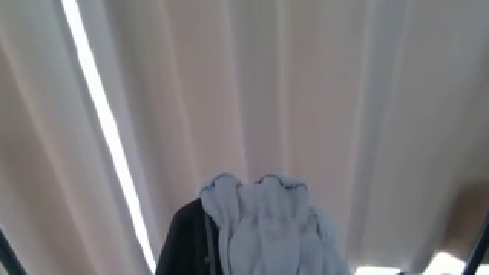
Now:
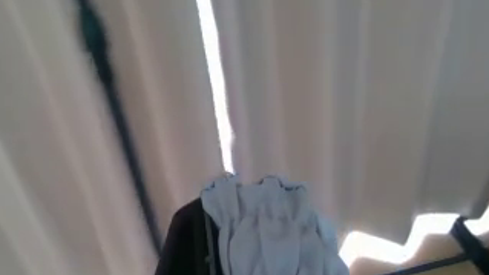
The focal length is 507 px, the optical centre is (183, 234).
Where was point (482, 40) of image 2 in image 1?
[411, 106]
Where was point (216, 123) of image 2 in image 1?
[122, 192]
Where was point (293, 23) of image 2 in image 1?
[196, 87]
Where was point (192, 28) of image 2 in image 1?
[76, 93]
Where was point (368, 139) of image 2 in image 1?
hidden
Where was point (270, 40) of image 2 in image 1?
[172, 103]
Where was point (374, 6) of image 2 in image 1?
[287, 71]
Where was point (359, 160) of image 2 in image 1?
hidden
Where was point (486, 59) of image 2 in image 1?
[417, 124]
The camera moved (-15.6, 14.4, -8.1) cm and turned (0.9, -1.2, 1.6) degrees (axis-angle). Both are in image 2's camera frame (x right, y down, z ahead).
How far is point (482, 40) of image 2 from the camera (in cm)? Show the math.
Same point in image 1: (411, 106)
Lens distortion: small
Corrected for the turn = (411, 106) rotated by (-0.9, 1.2, -1.6) degrees = (419, 107)
Parallax in y = 107 - 40 = 67 px
Pixels from centre = 107 - 234 = -127 px
Depth = (focal length * move down - pixels from centre * move ahead) / parallax = (507 * 14.4 - (-127) * (-8.1)) / 67 = (7300.8 - 1028.7) / 67 = 6272.1 / 67 = 93.6 cm
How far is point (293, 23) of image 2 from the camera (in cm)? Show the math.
Same point in image 1: (196, 87)
Lens distortion: small
Corrected for the turn = (196, 87) rotated by (-0.9, 1.2, -1.6) degrees = (203, 95)
Parallax in x = 203 - 293 = -90 px
Pixels from centre = 203 - 183 = 20 px
Depth = (focal length * move right - pixels from centre * move ahead) / parallax = (507 * (-15.6) - 20 * (-8.1)) / (-90) = (-7909.2 - (-162)) / (-90) = -7747.2 / (-90) = 86.1 cm
